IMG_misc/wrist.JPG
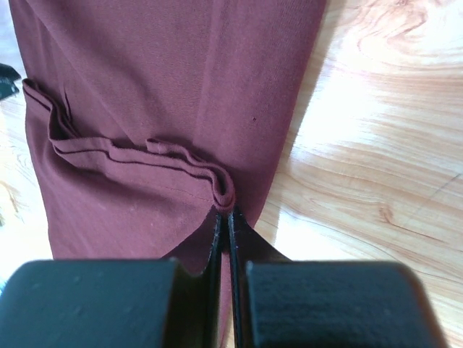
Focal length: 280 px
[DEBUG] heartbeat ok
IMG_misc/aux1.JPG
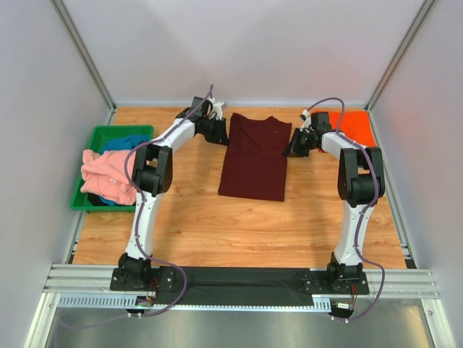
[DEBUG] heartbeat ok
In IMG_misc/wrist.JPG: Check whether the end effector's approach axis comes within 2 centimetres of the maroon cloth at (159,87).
No
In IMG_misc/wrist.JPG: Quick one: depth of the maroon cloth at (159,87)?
16.9 centimetres
